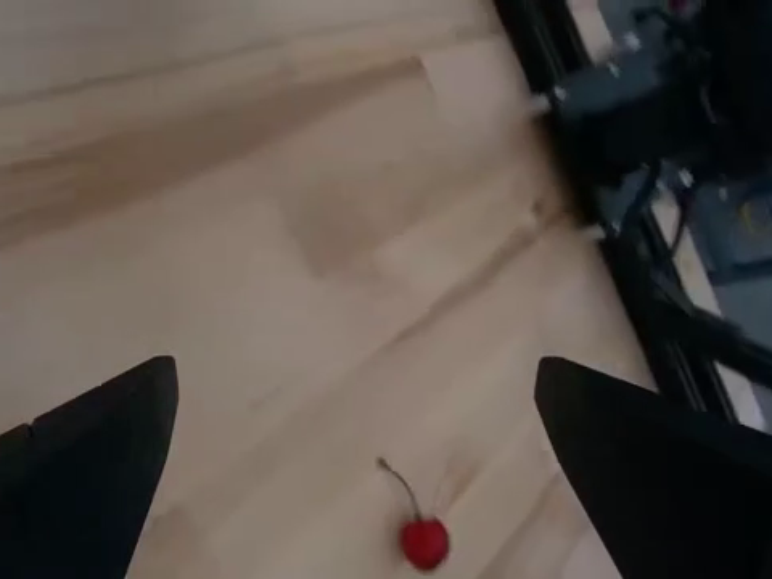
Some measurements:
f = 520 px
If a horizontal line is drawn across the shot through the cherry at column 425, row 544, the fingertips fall above it.
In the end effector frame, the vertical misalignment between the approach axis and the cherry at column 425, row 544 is 137 millimetres down.
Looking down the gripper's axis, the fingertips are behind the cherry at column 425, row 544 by 92 millimetres.
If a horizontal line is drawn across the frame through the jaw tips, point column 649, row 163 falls above it.
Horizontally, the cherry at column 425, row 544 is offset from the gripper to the right.
